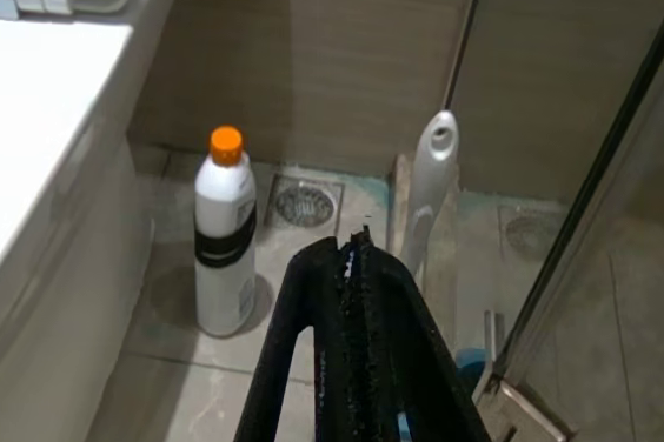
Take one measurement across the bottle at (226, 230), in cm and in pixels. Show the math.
True span ≈ 6.1 cm
Opposite edges: (196, 230), (254, 230)
Apparent span = 254 - 196 = 58 px
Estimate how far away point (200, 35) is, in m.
0.928
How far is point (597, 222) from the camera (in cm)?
36.6
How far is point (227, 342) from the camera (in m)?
0.882
